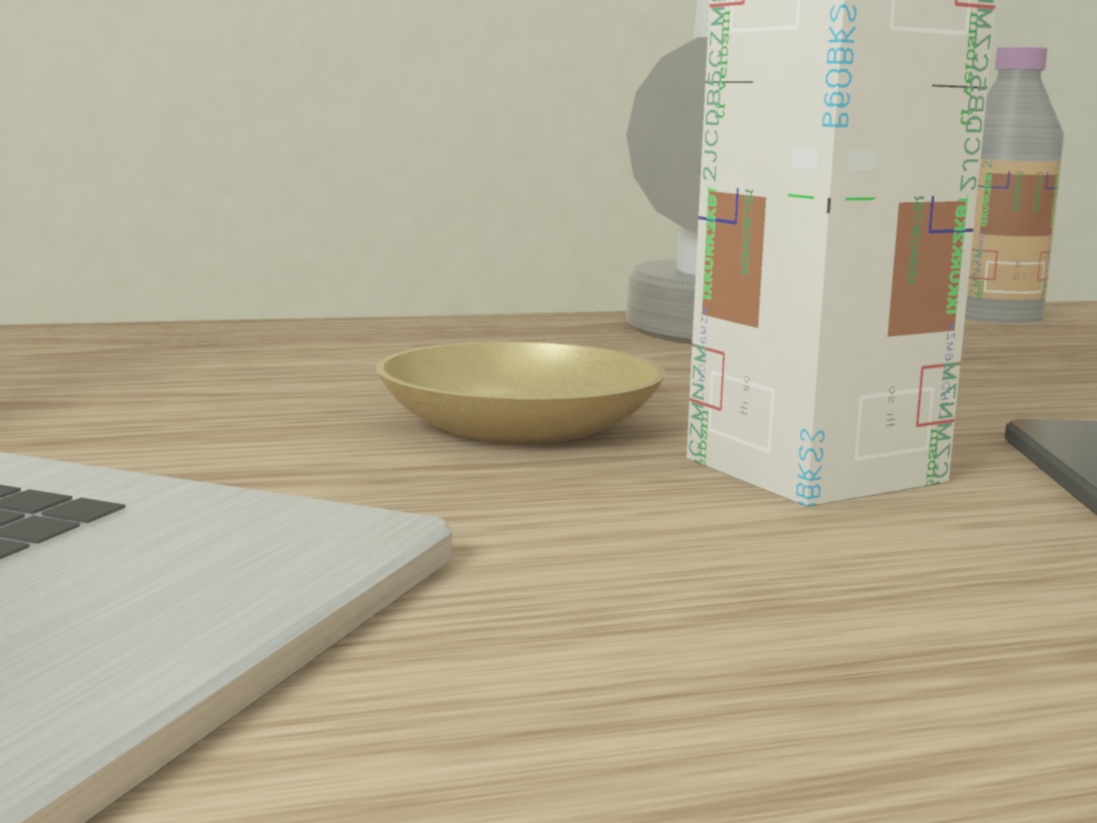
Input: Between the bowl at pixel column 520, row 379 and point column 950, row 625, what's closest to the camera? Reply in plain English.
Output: Looks like point column 950, row 625.
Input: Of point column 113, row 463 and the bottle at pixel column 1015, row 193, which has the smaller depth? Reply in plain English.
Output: I'd say point column 113, row 463.
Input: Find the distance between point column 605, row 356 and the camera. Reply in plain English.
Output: Depth: 0.558 meters.
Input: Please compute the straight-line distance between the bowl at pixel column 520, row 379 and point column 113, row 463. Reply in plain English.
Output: ~0.179 meters
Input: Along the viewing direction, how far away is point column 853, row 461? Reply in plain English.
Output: About 0.435 meters from the camera.
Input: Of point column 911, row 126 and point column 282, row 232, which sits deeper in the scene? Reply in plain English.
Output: Point column 282, row 232 is farther.
